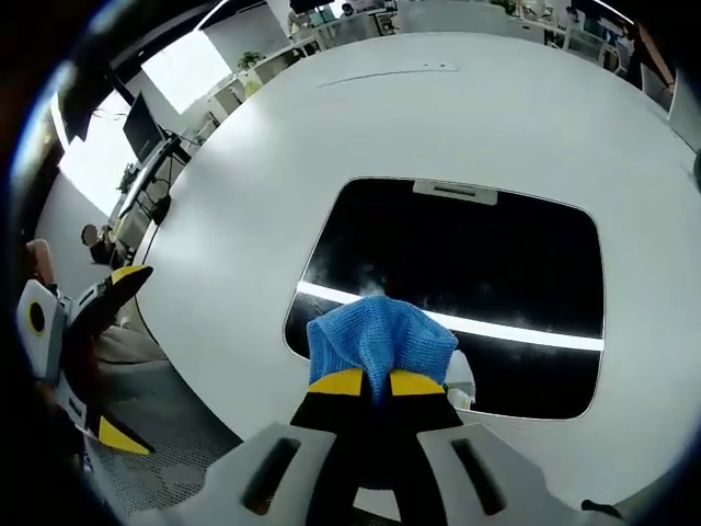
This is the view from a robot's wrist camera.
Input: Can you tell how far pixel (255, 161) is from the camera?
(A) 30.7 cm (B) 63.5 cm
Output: (A) 30.7 cm
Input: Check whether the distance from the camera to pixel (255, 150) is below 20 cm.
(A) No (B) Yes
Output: (A) No
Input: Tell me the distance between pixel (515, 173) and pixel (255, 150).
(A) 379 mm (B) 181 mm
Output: (A) 379 mm
